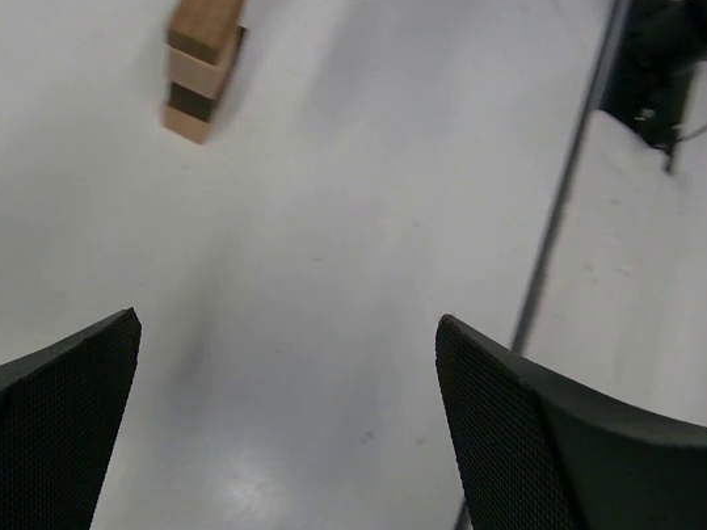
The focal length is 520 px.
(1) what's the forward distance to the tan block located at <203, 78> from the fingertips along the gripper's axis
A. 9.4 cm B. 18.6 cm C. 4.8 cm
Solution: B.
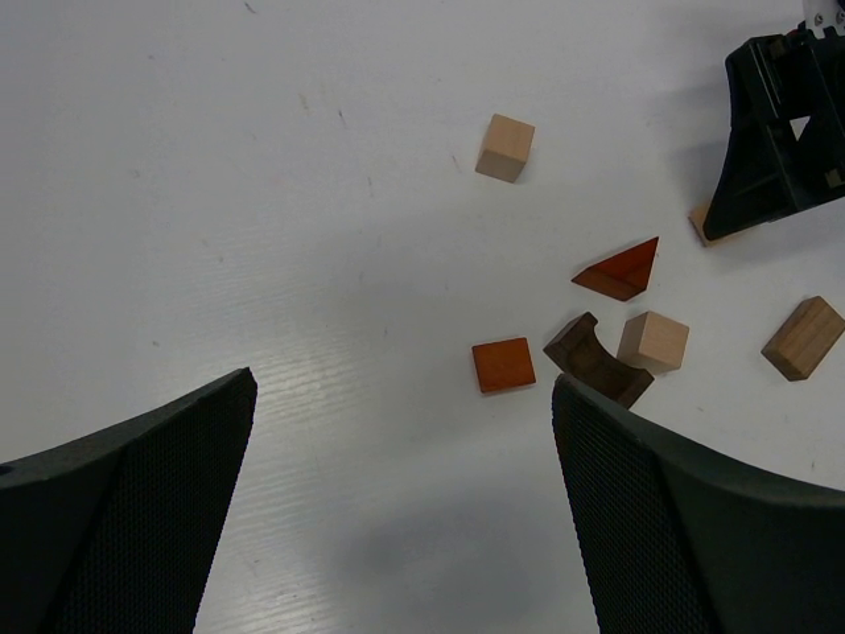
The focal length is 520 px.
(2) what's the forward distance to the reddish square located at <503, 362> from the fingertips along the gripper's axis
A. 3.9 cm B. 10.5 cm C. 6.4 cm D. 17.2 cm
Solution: B.
